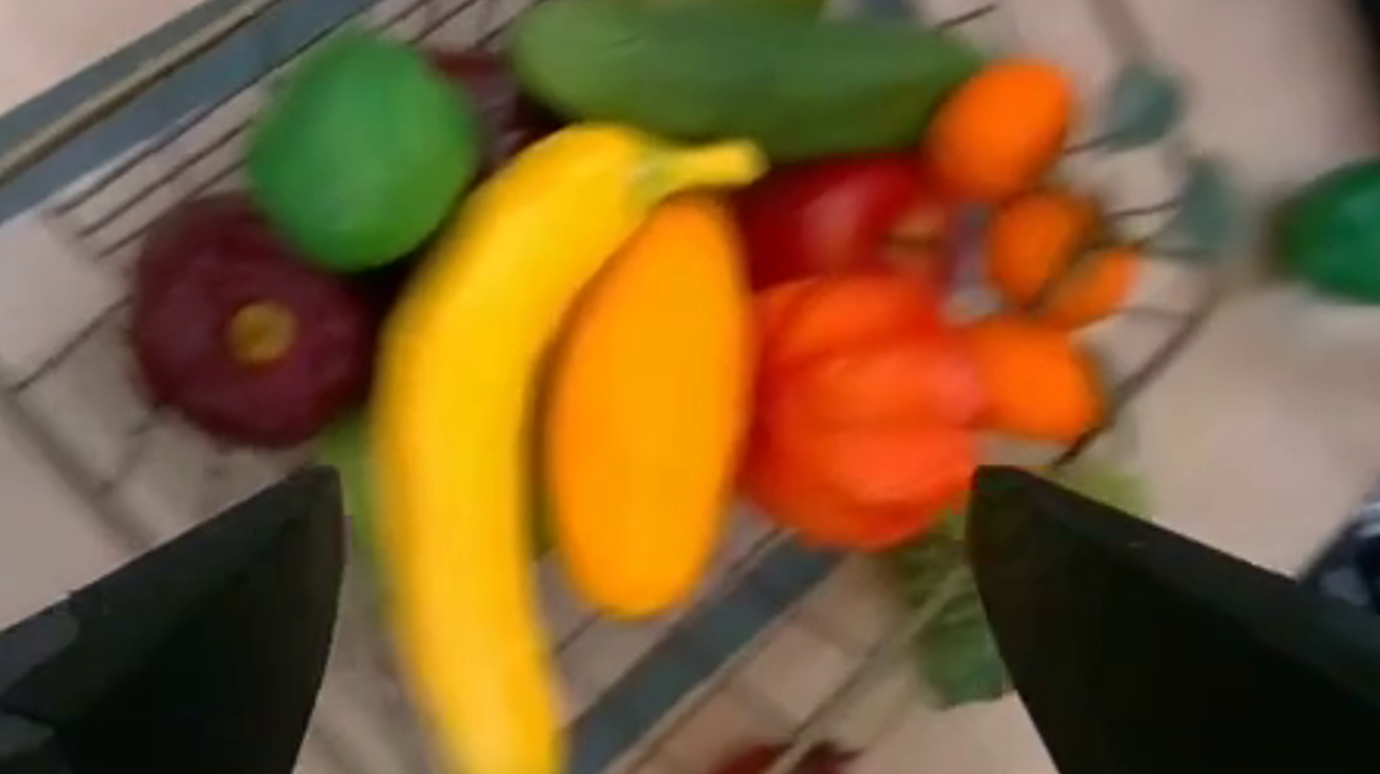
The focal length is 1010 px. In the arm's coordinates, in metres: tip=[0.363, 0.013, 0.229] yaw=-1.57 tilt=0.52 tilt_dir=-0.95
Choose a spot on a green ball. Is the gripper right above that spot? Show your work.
Green ball: pixel (360, 148)
Spot straight below the gripper: (340, 382)
Error right in the image ≈ -0.005 m
Error up in the image ≈ 0.052 m
Image right, in the arm's axes = (cos(yaw), sin(yaw)) = (cos(-1.57), sin(-1.57)) = (0.001, -1.000)
Image up, in the arm's axes = (-sin(yaw), cos(yaw)) = (1.000, 0.001)
Move = error right × image right + error up × image up = -0.005 × (0.001, -1.000) + 0.052 × (1.000, 0.001) = (0.052, 0.005) m
Goal = tip + move = (0.363, 0.013) + (0.052, 0.005) = (0.415, 0.018) m
Length of the move = √(0.052² + 0.005²) = 0.052 m
Lined up (within 0.02 m)? 0.052 ≥ 0.02, so no
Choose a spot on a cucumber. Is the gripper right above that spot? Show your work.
Cucumber: pixel (757, 70)
Spot straight below the gripper: (340, 382)
Error right in the image ≈ 0.105 m
Error up in the image ≈ 0.080 m
Image right, in the arm's axes = (cos(yaw), sin(yaw)) = (cos(-1.57), sin(-1.57)) = (0.001, -1.000)
Image up, in the arm's axes = (-sin(yaw), cos(yaw)) = (1.000, 0.001)
Move = error right × image right + error up × image up = 0.105 × (0.001, -1.000) + 0.080 × (1.000, 0.001) = (0.080, -0.105) m
Goal = tip + move = (0.363, 0.013) + (0.080, -0.105) = (0.443, -0.092) m
Length of the move = √(0.080² + (-0.105)²) = 0.132 m
Lined up (within 0.02 m)? 0.132 ≥ 0.02, so no
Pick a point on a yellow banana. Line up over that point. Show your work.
Yellow banana: pixel (476, 441)
Spot straight below the gripper: (340, 382)
Error right in the image ≈ 0.025 m
Error up in the image ≈ -0.012 m
Image right, in the arm's axes = (cos(yaw), sin(yaw)) = (cos(-1.57), sin(-1.57)) = (0.001, -1.000)
Image up, in the arm's axes = (-sin(yaw), cos(yaw)) = (1.000, 0.001)
Move = error right × image right + error up × image up = 0.025 × (0.001, -1.000) + (-0.012) × (1.000, 0.001) = (-0.012, -0.025) m
Goal = tip + move = (0.363, 0.013) + (-0.012, -0.025) = (0.351, -0.012) m
Length of the move = √((-0.012)² + (-0.025)²) = 0.028 m
Already lined up (within 0.02 m)? 0.028 ≥ 0.02, so no
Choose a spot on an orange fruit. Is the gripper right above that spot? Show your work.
Orange fruit: pixel (644, 404)
Spot straight below the gripper: (340, 382)
Error right in the image ≈ 0.065 m
Error up in the image ≈ -0.005 m
Image right, in the arm's axes = (cos(yaw), sin(yaw)) = (cos(-1.57), sin(-1.57)) = (0.001, -1.000)
Image up, in the arm's axes = (-sin(yaw), cos(yaw)) = (1.000, 0.001)
Move = error right × image right + error up × image up = 0.065 × (0.001, -1.000) + (-0.005) × (1.000, 0.001) = (-0.005, -0.065) m
Goal = tip + move = (0.363, 0.013) + (-0.005, -0.065) = (0.358, -0.052) m
Length of the move = √((-0.005)² + (-0.065)²) = 0.065 m
Lined up (within 0.02 m)? 0.065 ≥ 0.02, so no
